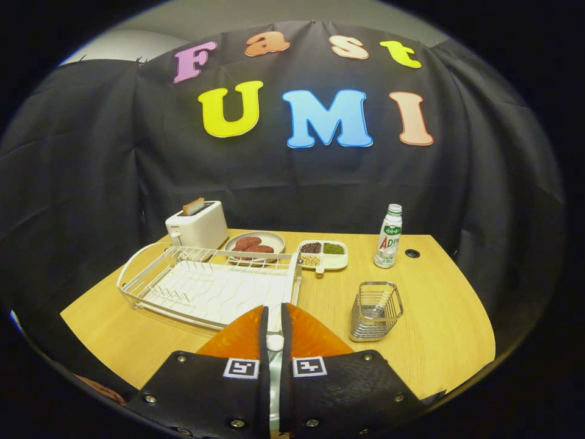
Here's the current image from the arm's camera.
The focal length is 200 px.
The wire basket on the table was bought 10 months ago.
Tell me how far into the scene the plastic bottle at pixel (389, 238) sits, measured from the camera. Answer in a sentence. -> I'd say 0.468 metres.
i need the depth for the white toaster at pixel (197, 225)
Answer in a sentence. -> The white toaster at pixel (197, 225) sits about 0.536 metres away.
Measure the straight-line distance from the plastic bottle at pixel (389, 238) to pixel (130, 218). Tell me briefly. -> Approximately 1.165 metres.
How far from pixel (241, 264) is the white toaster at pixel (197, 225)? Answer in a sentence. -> It's about 0.185 metres.
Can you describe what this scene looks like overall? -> A light wooden table stands in front of a black cloth backdrop with colorful letters spelling "Fast UMI". On the table are a white toaster, a white dish rack, a plate of reddish-brown food, a divided dish, a bottle and a small metal wire basket. Gripper fingers with orange parts reach in from the bottom of the view.
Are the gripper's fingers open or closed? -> The gripper looks closed or nearly closed, with its fingers close together.
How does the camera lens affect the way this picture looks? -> It gives a round fisheye view with curved edges and dark corners.
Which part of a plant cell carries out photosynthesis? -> The chloroplast
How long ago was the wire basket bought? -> 10 months ago
